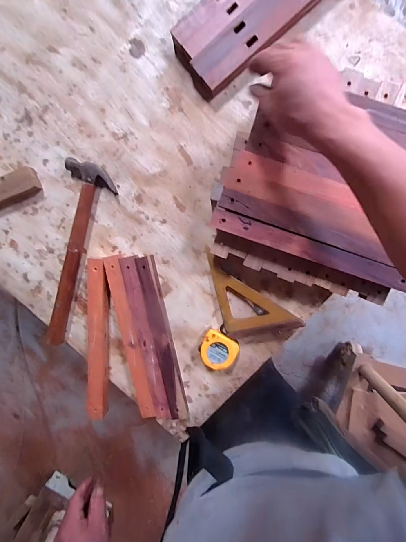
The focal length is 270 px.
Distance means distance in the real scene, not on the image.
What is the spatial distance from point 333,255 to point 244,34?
38.7 cm

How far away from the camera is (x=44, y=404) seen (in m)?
1.37

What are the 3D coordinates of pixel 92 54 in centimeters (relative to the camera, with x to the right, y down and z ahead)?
(-20.1, -39.1, 49.8)

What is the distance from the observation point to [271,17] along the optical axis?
0.44 metres

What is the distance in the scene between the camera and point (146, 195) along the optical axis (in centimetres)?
52.6

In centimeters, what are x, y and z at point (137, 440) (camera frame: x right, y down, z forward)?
(-34.4, 88.1, 143.2)

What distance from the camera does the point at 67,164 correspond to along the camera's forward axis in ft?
1.67

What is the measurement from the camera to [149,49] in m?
0.49

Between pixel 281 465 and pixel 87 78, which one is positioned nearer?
pixel 281 465

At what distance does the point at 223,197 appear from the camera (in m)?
0.43

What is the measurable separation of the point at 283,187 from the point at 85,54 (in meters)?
0.43

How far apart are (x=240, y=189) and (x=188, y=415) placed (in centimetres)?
45.1

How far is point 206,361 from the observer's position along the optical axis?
0.52 meters

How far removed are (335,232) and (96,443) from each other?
59.63 inches

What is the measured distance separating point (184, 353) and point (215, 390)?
98 mm

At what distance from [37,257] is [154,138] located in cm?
32.9

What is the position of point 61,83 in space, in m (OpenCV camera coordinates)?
(-0.261, -0.347, 0.509)

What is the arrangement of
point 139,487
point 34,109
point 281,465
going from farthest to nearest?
point 139,487 → point 34,109 → point 281,465

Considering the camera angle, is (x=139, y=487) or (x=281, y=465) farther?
(x=139, y=487)

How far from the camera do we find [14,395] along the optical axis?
1.36 meters

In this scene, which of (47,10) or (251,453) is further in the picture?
(47,10)

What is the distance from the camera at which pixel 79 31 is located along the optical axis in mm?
495

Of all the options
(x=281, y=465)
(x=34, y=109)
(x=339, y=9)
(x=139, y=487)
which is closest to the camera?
(x=281, y=465)
